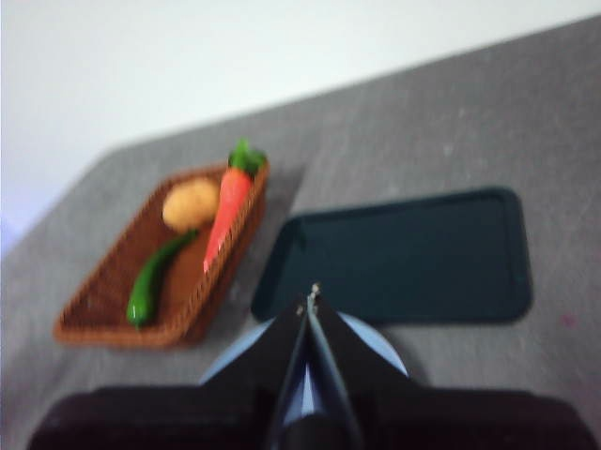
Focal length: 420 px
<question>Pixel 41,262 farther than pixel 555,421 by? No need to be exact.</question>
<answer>68cm</answer>
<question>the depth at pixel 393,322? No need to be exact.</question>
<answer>38cm</answer>
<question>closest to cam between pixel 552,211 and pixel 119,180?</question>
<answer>Pixel 552,211</answer>
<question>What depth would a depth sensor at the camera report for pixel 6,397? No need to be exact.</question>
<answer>51cm</answer>
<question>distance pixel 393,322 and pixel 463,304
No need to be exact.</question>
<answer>6cm</answer>
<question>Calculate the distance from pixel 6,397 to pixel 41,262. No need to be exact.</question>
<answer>28cm</answer>
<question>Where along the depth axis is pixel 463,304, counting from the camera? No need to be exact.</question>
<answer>36cm</answer>
